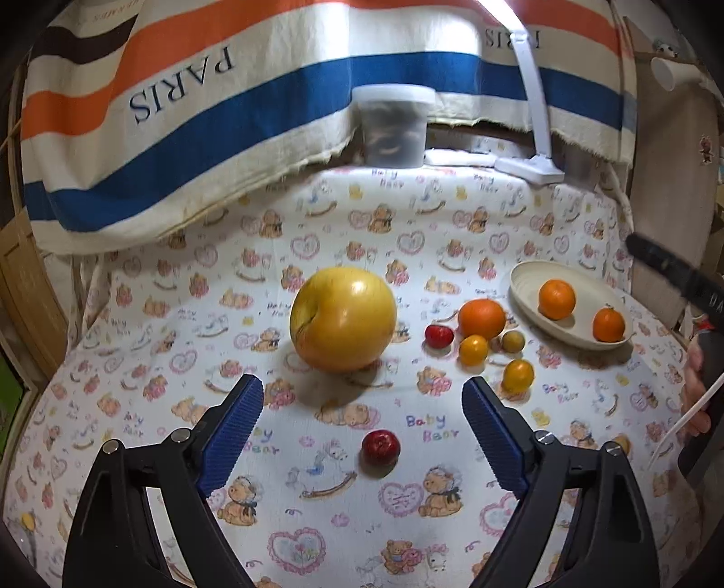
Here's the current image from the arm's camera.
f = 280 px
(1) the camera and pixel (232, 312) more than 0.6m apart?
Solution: no
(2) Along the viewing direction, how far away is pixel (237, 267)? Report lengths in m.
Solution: Roughly 0.327m from the viewpoint.
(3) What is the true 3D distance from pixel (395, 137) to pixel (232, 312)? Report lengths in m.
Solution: Around 0.288m, point to point.
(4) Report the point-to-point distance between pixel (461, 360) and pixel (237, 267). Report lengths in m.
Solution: roughly 0.281m
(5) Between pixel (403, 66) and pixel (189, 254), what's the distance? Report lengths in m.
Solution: Around 0.385m, point to point.
